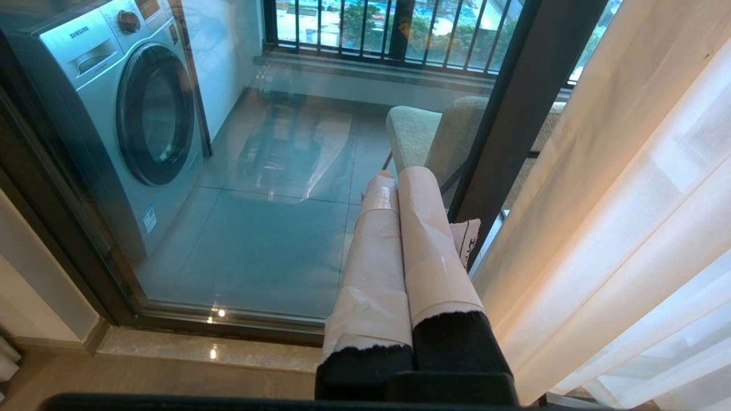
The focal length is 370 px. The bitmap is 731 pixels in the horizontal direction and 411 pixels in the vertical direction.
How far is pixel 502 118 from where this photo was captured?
89.8 centimetres

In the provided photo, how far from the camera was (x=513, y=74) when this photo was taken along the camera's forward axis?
0.835 m

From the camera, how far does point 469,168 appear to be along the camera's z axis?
39.45 inches

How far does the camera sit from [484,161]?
971 millimetres

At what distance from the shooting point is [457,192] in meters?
1.063

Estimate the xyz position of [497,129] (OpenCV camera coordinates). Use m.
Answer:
(0.331, -0.192, 0.917)

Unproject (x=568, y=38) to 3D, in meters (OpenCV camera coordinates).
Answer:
(0.438, -0.361, 0.778)

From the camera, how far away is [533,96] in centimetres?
85.8

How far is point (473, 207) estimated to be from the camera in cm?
106.4

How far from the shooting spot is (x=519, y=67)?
0.824 m

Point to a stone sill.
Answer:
[200,347]
